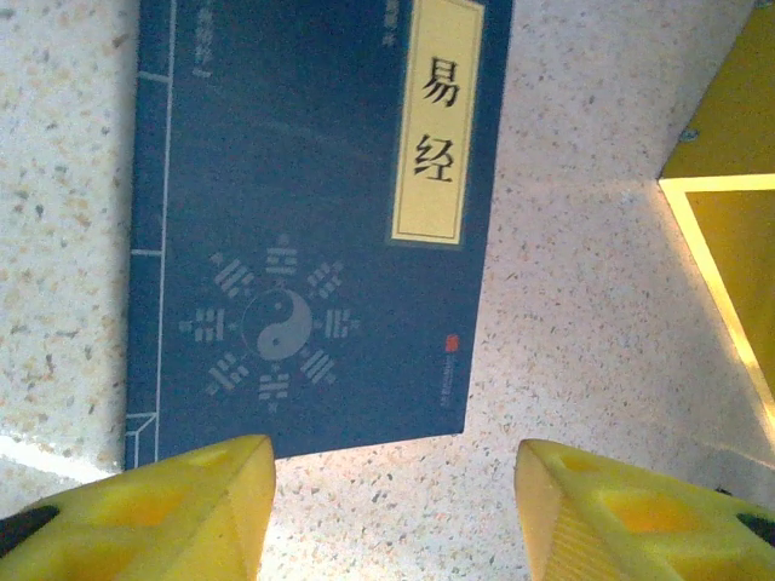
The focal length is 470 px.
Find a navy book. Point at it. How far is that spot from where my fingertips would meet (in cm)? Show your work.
Where the fingertips would meet: at (393, 463), depth ≈ 9.3 cm
Navy book: at (316, 138), depth ≈ 15.5 cm
Forward = object depth − fingertip depth = 15.5 − 9.3 = 6.2 cm
Right of the fingertips ≈ -2.5 cm
Down from the fingertips ≈ -8.4 cm
Distance = √(forward² + right² + down²) = √(6.2² + (-2.5)² + (-8.4)²) = 10.7 cm
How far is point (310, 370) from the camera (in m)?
0.166
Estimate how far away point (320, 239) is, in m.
0.161
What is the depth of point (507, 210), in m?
0.226
